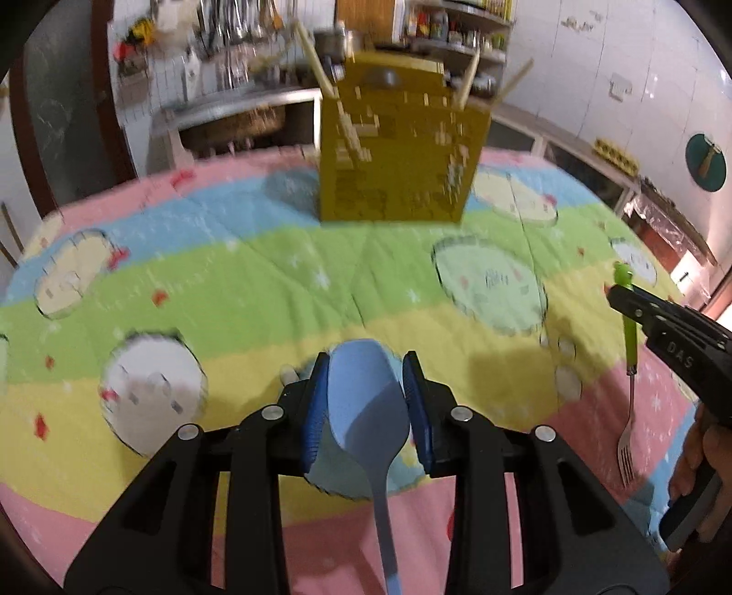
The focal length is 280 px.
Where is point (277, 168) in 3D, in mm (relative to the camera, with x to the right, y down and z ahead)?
(-115, -162, 335)

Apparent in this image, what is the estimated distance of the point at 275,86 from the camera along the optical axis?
3.219 feet

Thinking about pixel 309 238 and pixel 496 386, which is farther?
pixel 309 238

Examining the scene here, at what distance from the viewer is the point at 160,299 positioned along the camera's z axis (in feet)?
0.63

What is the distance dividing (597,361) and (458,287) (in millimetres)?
151

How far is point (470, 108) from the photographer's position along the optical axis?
0.20 meters

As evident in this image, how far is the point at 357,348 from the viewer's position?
0.409ft

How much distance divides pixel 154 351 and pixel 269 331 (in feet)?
0.31

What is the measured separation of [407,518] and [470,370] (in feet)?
0.34

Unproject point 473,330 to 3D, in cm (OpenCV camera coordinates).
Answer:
(8.1, 2.9, 20.0)

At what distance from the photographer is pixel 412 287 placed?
8.68 inches

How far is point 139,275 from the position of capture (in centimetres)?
20.4

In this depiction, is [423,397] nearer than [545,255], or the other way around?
[423,397]

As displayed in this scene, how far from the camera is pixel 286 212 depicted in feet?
0.90

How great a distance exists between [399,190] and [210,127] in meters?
0.94

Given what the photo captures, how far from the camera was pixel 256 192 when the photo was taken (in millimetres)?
296

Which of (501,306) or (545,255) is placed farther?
(545,255)

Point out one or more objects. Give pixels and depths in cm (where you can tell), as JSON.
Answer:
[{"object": "striped cloth", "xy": [229, 284], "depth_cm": 21.0}, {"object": "yellow perforated utensil holder", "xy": [398, 160], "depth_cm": 23.4}, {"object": "fork", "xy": [627, 453]}]
